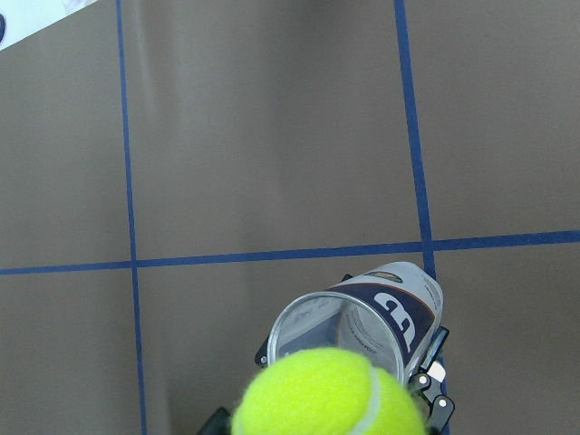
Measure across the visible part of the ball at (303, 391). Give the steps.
True span ≈ 5.2 cm
Endpoints: (246, 391), (406, 391)
Span in pixels = 406 - 246 = 160 px
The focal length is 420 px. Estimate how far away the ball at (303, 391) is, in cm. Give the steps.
Depth = focal length × true span / span in pixels = 420 × 5.2 / 160 = 13.7 cm
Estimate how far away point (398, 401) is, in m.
0.126
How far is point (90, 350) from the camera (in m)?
0.635
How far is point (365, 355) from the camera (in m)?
0.259
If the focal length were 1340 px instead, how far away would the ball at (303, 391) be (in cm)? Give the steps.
Depth = focal length × true span / span in pixels = 1340 × 5.2 / 160 = 43.5 cm
